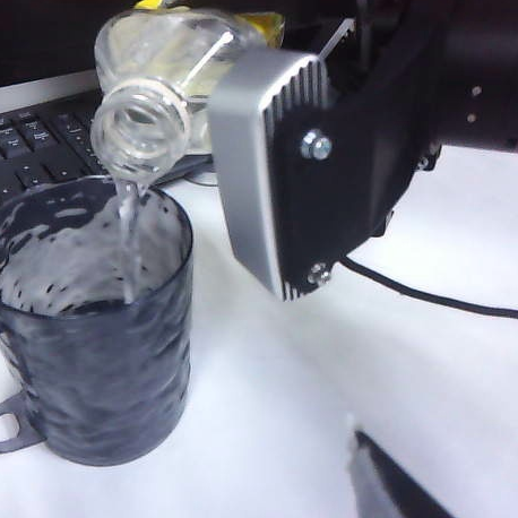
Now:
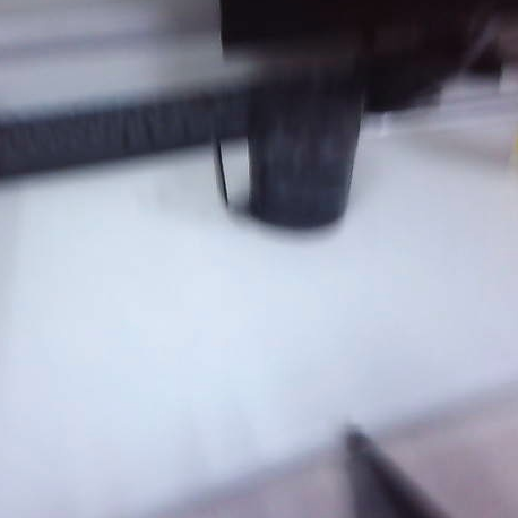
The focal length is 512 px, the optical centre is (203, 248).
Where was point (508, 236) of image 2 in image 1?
[422, 416]
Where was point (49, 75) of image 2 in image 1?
out of view
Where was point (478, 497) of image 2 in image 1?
out of view
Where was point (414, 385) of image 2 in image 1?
out of view
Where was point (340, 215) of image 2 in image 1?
[179, 411]
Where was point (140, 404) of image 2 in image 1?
out of view
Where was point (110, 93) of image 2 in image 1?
out of view
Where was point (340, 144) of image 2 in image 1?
[160, 345]
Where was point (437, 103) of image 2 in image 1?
hidden
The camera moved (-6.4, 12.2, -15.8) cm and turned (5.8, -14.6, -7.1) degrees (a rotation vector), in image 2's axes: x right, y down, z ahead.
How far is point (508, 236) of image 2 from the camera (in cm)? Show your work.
In image 1: (422, 416)
Lens distortion: small
Without the rotation = (422, 416) rotated by (-5.8, 14.6, 7.1) degrees = (582, 550)
Disparity in y = 550 - 236 = 314 px
Pixels from centre = 550 - 248 = 302 px
Depth = (focal length · move down - pixels from centre · move ahead) / disparity = (512 · 12.2 - 302 · (-15.8)) / 314 = (6246.4 - (-4771.6)) / 314 = 11018 / 314 = 35.1 cm
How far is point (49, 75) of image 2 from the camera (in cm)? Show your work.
In image 1: out of view, so can't triangulate
Estimated depth ≈ 54.7 cm
